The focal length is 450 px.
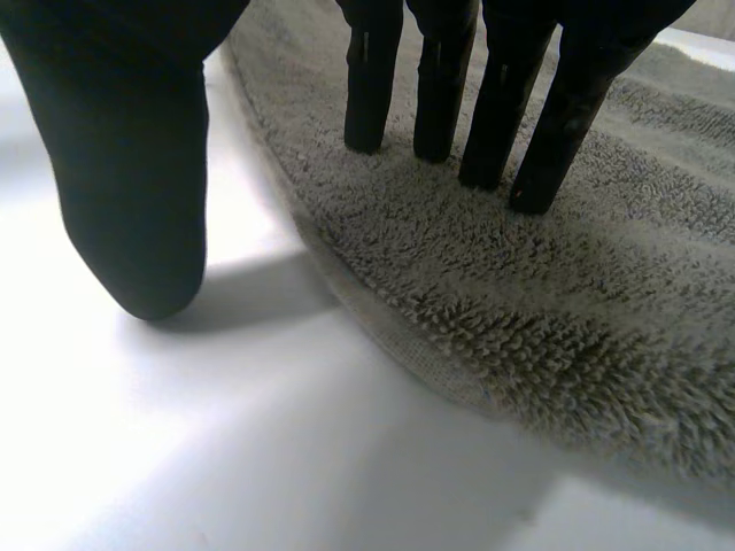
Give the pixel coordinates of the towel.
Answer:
(551, 299)

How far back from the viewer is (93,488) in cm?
14.2

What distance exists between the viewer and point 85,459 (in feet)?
0.485

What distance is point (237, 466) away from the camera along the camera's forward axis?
147 mm

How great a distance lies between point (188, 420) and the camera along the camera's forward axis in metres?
0.157
